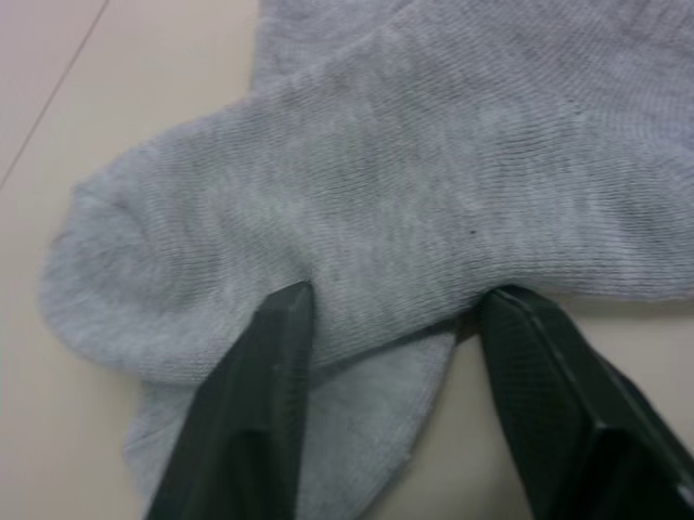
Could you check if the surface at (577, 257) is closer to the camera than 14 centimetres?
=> yes
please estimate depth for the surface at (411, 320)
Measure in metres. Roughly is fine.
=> 0.09 metres, roughly.
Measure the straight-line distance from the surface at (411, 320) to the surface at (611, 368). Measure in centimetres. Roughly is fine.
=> Roughly 4 centimetres in a straight line.
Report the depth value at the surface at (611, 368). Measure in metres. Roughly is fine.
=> The camera is 0.06 metres from the surface at (611, 368).
